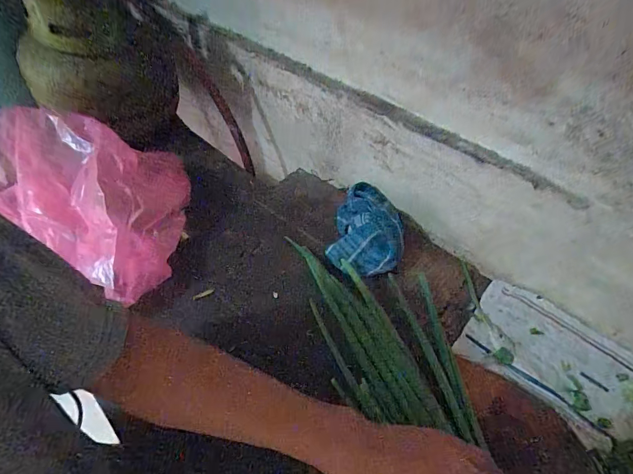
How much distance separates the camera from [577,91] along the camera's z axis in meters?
0.357

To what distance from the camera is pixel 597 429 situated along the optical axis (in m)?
0.378

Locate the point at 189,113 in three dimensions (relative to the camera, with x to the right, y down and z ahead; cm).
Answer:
(-30.2, -29.6, 85.6)

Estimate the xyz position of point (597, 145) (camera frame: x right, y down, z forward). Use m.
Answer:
(0.286, -0.094, 0.367)

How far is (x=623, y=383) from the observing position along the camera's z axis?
417 millimetres

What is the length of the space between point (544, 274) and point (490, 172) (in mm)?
160

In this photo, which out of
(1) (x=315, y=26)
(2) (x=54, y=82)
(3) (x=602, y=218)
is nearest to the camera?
(3) (x=602, y=218)

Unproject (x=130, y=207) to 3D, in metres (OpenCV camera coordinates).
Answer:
(-0.265, -0.042, 0.511)

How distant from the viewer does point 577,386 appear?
0.412 metres

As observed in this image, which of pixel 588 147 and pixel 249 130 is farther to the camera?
pixel 249 130

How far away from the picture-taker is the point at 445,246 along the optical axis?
0.566 meters

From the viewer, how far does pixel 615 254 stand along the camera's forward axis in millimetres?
407

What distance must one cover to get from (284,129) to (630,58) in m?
0.532

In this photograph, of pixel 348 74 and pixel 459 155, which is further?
pixel 348 74

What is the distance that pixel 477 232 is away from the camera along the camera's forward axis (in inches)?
20.51

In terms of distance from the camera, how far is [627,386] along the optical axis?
1.359ft

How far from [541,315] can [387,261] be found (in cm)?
21.5

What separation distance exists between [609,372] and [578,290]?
0.324 feet

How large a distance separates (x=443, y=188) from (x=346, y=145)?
18.4 cm

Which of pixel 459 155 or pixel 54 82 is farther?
pixel 54 82

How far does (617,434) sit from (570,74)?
37.2 centimetres

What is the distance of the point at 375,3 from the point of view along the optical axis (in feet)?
1.398

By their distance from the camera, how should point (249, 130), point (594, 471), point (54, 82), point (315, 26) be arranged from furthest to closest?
point (249, 130)
point (54, 82)
point (315, 26)
point (594, 471)
